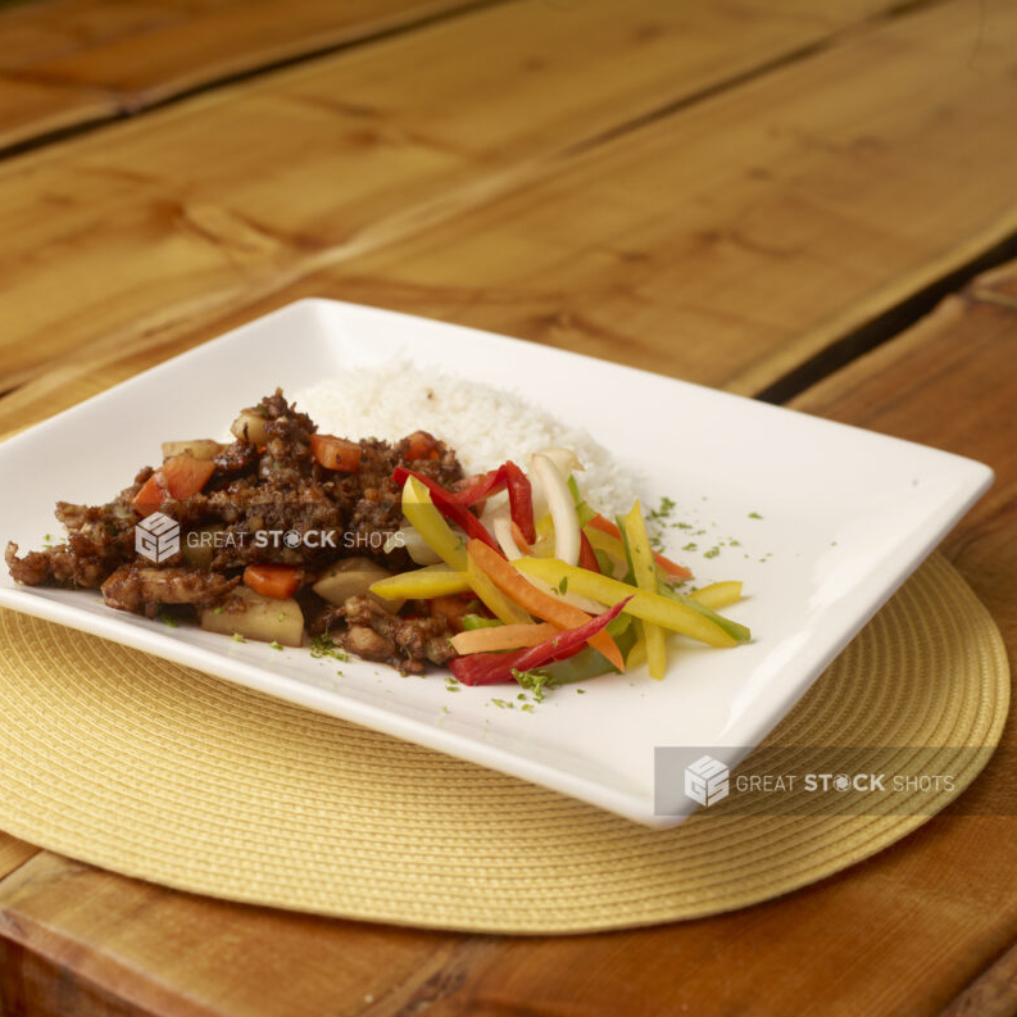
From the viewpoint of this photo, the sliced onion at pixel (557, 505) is 73.5 cm away.
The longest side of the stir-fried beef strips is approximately 14.8 cm.
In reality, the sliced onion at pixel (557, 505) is 0.8 cm wide.
